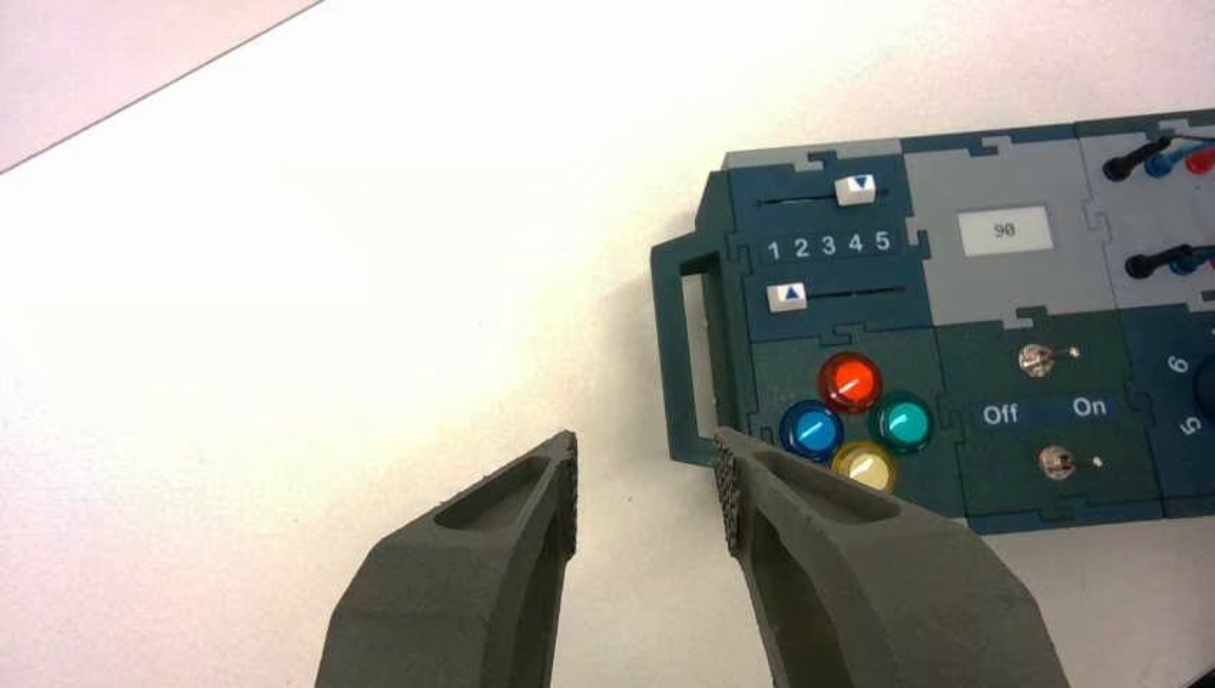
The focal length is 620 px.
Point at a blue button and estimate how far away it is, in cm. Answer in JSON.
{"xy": [811, 426], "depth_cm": 31.3}
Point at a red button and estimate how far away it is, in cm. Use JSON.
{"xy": [850, 376], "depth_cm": 31.7}
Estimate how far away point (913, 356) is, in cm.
32.7
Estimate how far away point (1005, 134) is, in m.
0.348
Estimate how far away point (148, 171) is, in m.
0.446
